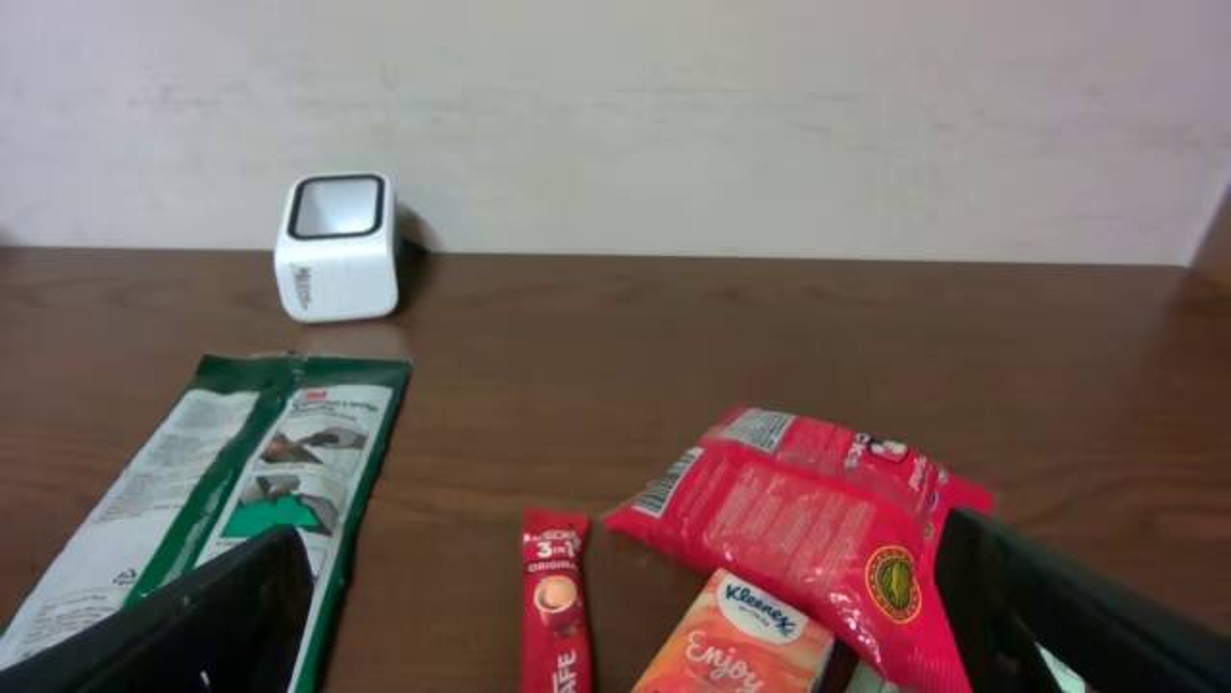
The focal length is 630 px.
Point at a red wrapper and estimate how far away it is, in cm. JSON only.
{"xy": [552, 626], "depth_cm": 25.7}
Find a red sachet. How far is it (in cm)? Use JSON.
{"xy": [801, 503], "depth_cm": 27.5}
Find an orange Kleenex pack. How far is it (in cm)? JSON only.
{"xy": [745, 645], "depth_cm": 23.1}
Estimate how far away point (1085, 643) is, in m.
0.063
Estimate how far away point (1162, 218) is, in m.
0.575
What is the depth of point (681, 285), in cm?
55.5
